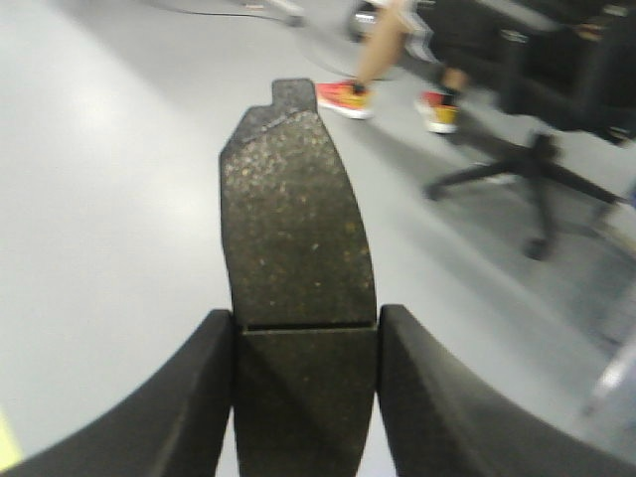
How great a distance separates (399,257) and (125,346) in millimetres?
805

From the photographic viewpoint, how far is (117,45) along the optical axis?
2096mm

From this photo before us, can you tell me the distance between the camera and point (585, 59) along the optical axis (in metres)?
1.25

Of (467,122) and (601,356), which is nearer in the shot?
(601,356)

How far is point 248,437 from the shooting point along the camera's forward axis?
11.3 cm

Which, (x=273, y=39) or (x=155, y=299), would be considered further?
(x=273, y=39)

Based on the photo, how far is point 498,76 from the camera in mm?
1371

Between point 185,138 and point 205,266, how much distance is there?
0.58 metres

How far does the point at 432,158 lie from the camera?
1.86 m

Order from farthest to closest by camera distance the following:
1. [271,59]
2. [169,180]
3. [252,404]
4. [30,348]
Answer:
[271,59] → [169,180] → [30,348] → [252,404]

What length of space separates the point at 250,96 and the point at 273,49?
404 millimetres

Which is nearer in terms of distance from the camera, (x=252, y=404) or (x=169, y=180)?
(x=252, y=404)

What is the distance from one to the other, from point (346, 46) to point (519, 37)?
1221mm

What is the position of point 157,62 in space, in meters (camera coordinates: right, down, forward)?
(-0.617, -0.644, 2.050)

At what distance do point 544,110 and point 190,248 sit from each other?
104.8 cm

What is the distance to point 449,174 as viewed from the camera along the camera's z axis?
5.584ft

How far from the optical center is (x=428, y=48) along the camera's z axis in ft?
5.21

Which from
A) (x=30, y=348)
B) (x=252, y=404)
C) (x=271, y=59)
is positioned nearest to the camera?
(x=252, y=404)

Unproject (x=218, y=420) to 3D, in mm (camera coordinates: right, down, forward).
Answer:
(-17, 40, 97)

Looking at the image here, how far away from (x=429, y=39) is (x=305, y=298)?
5.288 feet

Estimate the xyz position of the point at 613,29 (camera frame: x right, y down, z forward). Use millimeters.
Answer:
(704, -431, 1130)

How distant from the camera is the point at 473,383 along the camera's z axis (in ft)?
0.27

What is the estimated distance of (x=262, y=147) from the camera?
0.394 feet
